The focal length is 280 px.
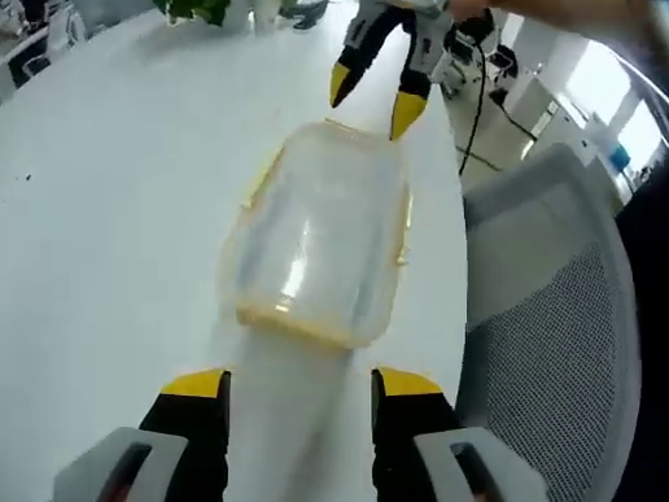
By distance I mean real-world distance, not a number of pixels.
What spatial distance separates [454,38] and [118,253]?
37.2 centimetres

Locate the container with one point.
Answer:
[319,238]

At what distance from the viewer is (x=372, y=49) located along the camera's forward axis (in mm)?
224

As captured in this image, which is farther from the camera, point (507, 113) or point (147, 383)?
point (507, 113)

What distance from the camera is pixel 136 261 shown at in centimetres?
20.0

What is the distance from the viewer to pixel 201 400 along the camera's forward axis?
0.251 ft

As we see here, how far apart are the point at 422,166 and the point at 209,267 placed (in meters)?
0.297

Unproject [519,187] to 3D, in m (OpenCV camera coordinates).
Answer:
(0.239, -0.079, 0.289)

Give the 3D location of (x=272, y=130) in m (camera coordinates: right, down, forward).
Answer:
(-0.077, -0.154, 0.321)

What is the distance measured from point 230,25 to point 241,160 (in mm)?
527

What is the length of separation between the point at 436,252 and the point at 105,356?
333 mm

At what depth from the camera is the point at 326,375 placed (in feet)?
0.649

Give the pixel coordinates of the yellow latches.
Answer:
[262,183]

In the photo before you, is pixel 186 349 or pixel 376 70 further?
pixel 376 70

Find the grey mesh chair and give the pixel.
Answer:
(542, 357)

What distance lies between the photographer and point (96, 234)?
7.83 inches

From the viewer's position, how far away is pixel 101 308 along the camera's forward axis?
17.1 centimetres

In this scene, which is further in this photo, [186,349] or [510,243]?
[510,243]

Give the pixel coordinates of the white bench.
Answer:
[75,214]

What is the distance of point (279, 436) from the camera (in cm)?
16.6

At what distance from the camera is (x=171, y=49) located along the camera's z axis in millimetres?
417
